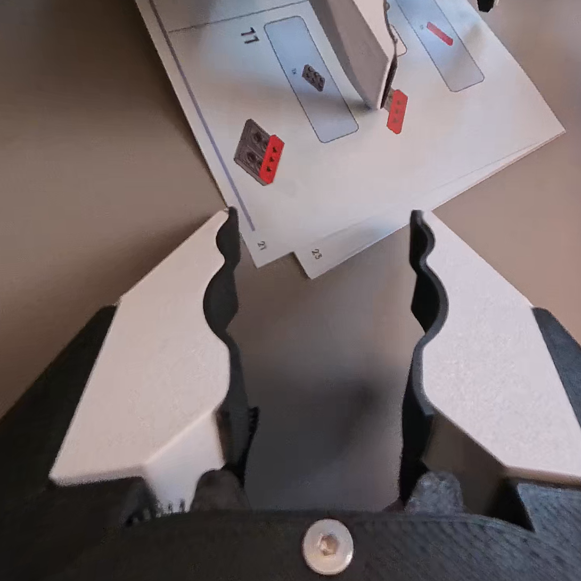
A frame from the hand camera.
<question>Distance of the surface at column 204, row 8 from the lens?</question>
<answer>~6.6 inches.</answer>
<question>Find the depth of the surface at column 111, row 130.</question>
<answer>~6.3 inches.</answer>
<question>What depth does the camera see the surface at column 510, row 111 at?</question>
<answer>~6.5 inches.</answer>
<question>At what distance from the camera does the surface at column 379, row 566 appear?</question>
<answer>~2.0 inches.</answer>
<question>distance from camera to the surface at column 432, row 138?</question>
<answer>~6.4 inches.</answer>
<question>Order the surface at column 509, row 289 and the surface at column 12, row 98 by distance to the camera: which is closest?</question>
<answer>The surface at column 509, row 289.</answer>
